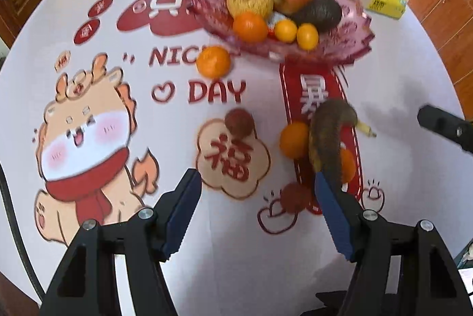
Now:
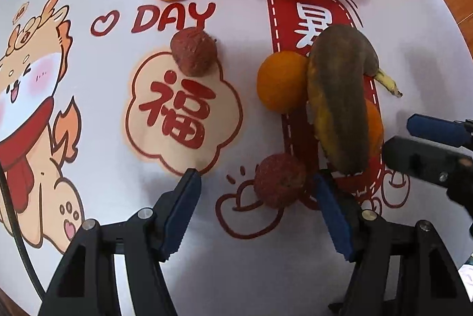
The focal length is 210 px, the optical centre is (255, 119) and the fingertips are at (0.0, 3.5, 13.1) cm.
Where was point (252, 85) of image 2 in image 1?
[276, 142]
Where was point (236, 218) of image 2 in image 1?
[269, 222]
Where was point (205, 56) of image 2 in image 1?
[248, 127]
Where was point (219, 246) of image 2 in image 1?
[259, 239]
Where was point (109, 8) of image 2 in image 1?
[164, 79]
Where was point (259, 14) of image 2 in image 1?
[275, 88]
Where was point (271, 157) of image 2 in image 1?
[289, 185]
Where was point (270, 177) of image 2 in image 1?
[289, 196]
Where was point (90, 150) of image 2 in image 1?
[168, 186]
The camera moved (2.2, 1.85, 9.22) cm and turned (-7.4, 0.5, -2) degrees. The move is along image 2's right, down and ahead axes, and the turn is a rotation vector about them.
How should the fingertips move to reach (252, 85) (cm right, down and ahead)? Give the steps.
In image 1: (276, 142)
Lens distortion: small
With the camera's turn undone = (276, 142) rotated by (7.4, -0.5, 2) degrees = (274, 115)
Parallax in y = 115 - 85 = 30 px
Pixels from centre = 115 - 119 = -4 px
Depth = (focal length · move down - pixels from centre · move ahead) / parallax = (210 · 1.85 - (-4) · 9.22) / 30 = (388.5 - (-36.88)) / 30 = 425.38 / 30 = 14.2 cm
Right of the camera = (x - centre x) · depth / focal length = (252 - 255) · 14.2 / 210 = -0.2 cm
Down from the camera = (y - centre y) · depth / focal length = (85 - 119) · 14.2 / 210 = -2.3 cm
Offset = (right, down, depth) - fingertips = (-0.2, -2.3, 14.2) - (0.0, 3.5, 13.1) = (-0.2, -5.8, 1.1) cm
Between the fingers? no
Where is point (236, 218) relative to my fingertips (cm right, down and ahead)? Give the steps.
In image 1: (269, 222)
Lens distortion: too large to triangulate
Estimated depth ≈ 12.2 cm
Right of the camera ≈ -1.2 cm
Down from the camera ≈ 6.3 cm
Offset = (right, down, depth) - fingertips = (-1.2, 6.3, 12.2) - (0.0, 3.5, 13.1) = (-1.2, 2.8, -0.9) cm
Between the fingers? no
